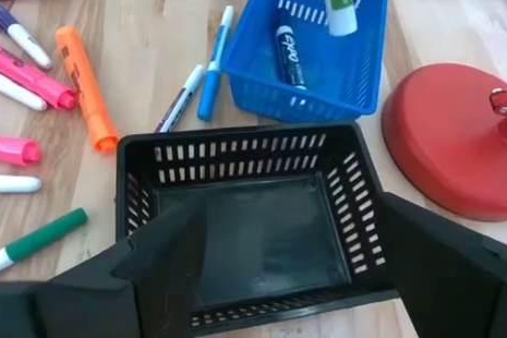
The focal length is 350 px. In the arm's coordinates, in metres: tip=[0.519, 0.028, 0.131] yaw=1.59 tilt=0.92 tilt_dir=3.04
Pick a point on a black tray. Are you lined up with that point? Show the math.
Black tray: at (245, 218)
Going straight down, the gripper lands at: (238, 284)
Offset right in the picture ≈ 0.003 m
Offset up in the picture ≈ 0.044 m
Picture right, in the arm's axes = (cos(yaw), sin(yaw)) = (cos(1.59), sin(1.59)) = (-0.019, 1.000)
Picture up, in the arm's axes = (-sin(yaw), cos(yaw)) = (-1.000, -0.019)
Move = offset right × picture right + offset up × picture up = 0.003 × (-0.019, 1.000) + 0.044 × (-1.000, -0.019) = (-0.044, 0.002) m
New position = tip + move = (0.519, 0.028) + (-0.044, 0.002) = (0.475, 0.030) m
Length of the move = √((-0.044)² + 0.002²) = 0.044 m
Lined up (within 0.02 m)? 0.044 ≥ 0.02, so no
